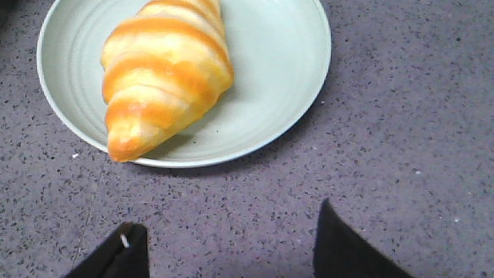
Operator: How far does the arm still need to advance before the fingertips are even with the bread seen at (166, 62)?
Robot: 5.5 in
Operator: how much do i slide the jaws over and up or down so they're lined up on the pale green plate seen at (275, 18)
Robot: Right: 1.5 in, up: 1.7 in
Operator: Do I correct left or right to get aligned with the bread seen at (166, 62)?
Robot: Left
